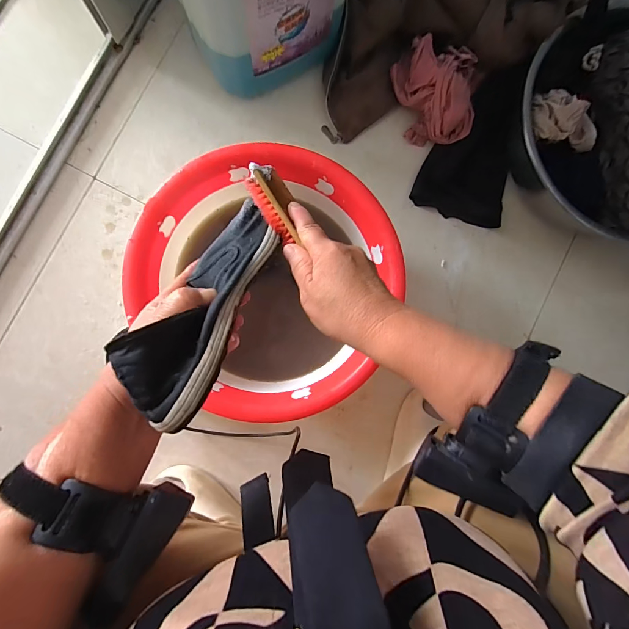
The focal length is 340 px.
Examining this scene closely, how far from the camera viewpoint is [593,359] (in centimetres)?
62.9

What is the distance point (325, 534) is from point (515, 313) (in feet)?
1.997

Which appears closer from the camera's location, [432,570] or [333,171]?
[432,570]

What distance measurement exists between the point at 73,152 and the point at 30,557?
602 millimetres

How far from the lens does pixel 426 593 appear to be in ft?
0.552

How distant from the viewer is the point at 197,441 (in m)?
0.581

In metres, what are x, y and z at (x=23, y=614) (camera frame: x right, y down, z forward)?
(-0.159, 0.163, 0.185)

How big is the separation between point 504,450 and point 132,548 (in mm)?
255

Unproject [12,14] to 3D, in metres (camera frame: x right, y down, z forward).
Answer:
(-0.502, -0.498, 0.564)

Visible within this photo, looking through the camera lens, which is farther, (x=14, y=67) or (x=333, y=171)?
(x=14, y=67)

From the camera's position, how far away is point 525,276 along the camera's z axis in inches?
25.06

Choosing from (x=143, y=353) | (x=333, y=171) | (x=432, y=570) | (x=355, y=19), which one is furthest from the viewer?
(x=355, y=19)

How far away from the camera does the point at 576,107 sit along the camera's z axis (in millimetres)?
486

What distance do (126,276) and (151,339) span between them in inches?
10.86

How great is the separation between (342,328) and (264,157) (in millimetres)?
326

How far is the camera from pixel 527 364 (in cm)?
21.8

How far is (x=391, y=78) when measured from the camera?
0.584 meters

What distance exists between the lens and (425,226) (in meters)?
0.611

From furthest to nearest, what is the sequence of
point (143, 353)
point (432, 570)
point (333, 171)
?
point (333, 171) → point (143, 353) → point (432, 570)

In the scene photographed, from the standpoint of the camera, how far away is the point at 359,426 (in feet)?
1.976

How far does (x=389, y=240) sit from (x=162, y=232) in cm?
31.9

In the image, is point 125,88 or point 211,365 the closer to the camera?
point 211,365

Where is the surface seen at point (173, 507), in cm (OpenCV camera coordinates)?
(-10.5, 14.4, 25.3)
